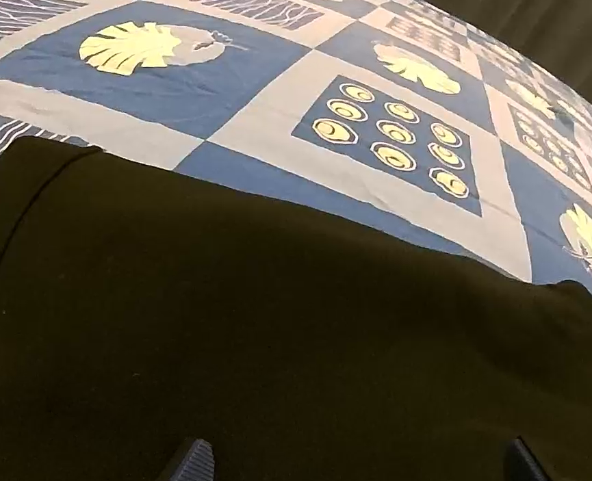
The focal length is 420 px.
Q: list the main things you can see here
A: dark cloth, patterned bedspread, gripper tips
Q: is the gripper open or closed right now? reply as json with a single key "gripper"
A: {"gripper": "open"}
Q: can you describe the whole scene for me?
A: a piece of plain dark fabric fills the lower part of the view, lying on a blue and light grey checked cloth. the checked cloth has pale yellow shell shapes and rows of small round designs printed on it. the tips of the gripper just show at the bottom edge, and there's something dark in the top right corner.
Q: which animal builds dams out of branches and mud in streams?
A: beavers build dams out of branches and mud.
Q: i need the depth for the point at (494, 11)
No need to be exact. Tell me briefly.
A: Around 227 cm.
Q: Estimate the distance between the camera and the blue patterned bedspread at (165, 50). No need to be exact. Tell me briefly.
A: Roughly 33 cm from the viewpoint.
